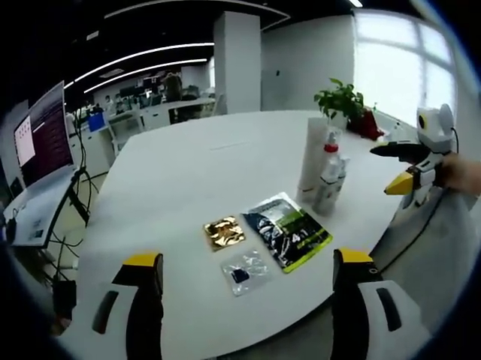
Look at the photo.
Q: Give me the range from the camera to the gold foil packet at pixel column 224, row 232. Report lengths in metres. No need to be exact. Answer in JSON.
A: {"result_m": 0.28}
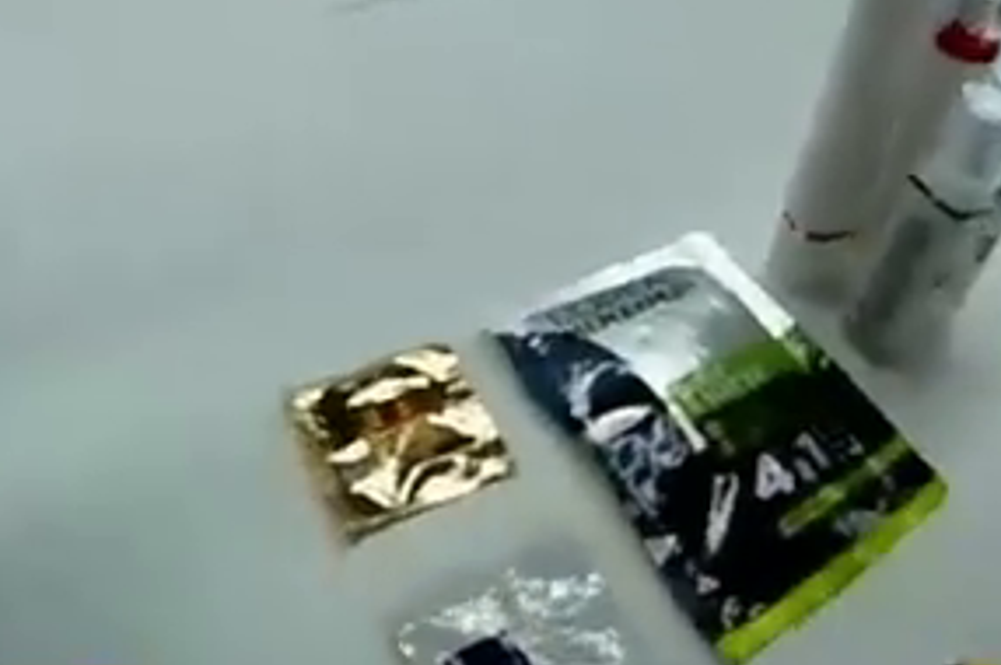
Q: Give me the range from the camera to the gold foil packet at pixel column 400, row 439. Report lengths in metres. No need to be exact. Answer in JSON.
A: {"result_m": 0.25}
